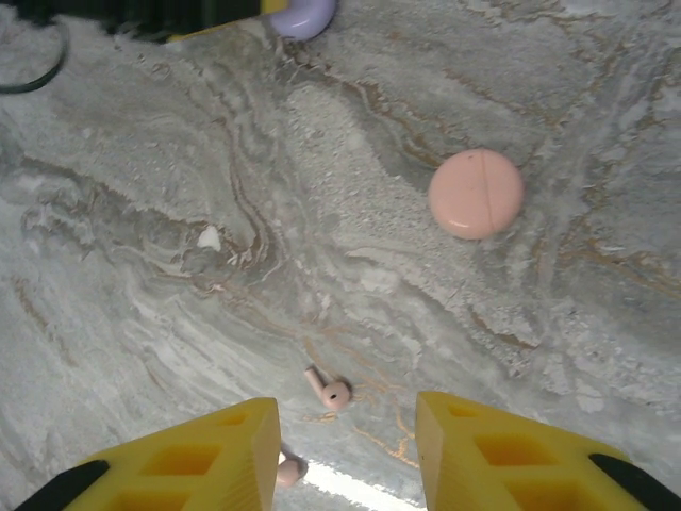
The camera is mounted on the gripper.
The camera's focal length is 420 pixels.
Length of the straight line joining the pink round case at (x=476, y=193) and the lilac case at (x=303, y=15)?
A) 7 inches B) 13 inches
A
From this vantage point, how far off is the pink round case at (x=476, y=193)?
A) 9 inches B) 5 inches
A
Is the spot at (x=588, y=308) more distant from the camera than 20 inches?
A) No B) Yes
A
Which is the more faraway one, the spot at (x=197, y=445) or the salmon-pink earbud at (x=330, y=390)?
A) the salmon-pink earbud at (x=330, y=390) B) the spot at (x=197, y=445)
A
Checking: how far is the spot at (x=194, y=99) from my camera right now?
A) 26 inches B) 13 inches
B
